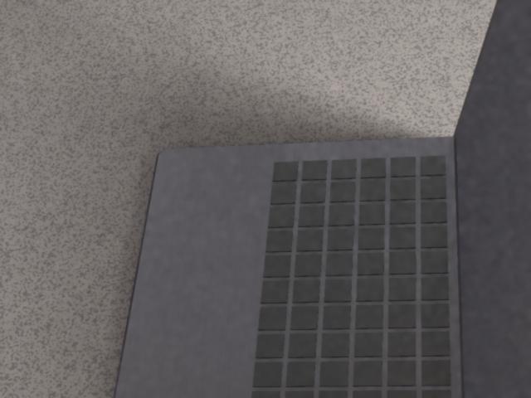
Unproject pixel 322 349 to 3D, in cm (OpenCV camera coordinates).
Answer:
(3.3, 8.6, 67.3)

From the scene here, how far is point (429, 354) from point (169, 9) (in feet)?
1.23

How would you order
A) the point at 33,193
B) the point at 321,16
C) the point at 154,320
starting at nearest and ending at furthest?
the point at 154,320 → the point at 33,193 → the point at 321,16

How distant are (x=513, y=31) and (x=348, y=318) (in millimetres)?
190

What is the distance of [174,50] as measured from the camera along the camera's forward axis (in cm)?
87.2

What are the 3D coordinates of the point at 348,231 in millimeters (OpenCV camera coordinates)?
(51, 20, 724)

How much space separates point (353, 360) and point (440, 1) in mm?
318

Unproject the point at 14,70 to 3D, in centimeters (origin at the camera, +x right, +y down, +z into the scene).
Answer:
(-18.9, -9.7, 88.5)

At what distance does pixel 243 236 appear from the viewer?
0.74 m

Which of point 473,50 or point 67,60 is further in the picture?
point 67,60

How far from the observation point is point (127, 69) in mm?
867

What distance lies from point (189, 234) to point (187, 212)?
0.02 meters

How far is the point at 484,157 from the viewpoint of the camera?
65.5cm

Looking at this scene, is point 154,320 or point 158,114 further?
point 158,114

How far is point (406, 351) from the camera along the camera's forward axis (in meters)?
0.66

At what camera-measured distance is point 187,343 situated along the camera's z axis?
691mm

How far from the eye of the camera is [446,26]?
0.85 metres

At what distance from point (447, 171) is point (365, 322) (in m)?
0.12

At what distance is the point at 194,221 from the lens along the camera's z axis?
2.458 ft

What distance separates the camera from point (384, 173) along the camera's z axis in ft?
2.46

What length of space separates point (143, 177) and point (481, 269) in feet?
0.87

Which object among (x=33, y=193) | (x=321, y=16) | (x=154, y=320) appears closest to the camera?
(x=154, y=320)

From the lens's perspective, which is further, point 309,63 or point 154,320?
point 309,63
